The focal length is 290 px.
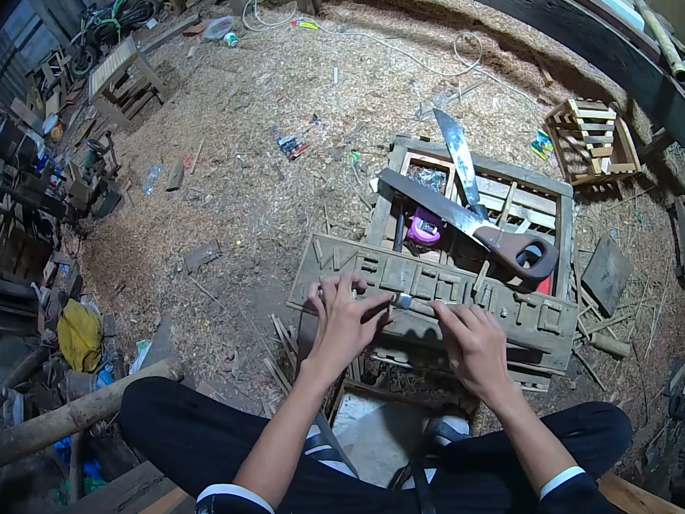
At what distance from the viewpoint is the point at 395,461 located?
21.92 inches

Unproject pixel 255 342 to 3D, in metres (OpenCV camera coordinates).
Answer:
(-0.281, 0.266, 0.875)

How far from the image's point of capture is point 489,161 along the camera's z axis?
49.9 centimetres

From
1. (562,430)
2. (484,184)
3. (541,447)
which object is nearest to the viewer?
(541,447)

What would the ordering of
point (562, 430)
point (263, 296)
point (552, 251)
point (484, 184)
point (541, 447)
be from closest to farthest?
point (541, 447) → point (562, 430) → point (552, 251) → point (484, 184) → point (263, 296)

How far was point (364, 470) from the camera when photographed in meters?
0.552

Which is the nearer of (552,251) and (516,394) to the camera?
(516,394)

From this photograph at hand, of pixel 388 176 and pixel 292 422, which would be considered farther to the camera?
pixel 388 176

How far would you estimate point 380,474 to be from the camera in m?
0.547

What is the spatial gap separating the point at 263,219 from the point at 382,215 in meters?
0.581

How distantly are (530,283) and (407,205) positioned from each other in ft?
0.856

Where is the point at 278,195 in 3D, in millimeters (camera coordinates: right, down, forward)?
(-224, -210, 984)

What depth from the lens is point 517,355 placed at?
1.316 feet

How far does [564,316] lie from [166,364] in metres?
1.065

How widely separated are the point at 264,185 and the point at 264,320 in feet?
1.514

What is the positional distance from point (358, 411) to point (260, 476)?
0.348m

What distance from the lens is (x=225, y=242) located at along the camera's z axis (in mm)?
962

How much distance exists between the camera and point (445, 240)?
0.488 metres

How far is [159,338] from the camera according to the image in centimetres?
90.0

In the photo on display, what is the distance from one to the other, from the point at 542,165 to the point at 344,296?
96.3 centimetres

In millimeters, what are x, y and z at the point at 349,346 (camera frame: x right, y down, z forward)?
(7, 120, 381)

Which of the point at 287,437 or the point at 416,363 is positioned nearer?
the point at 287,437

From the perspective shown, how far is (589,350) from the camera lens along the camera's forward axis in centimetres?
71.6
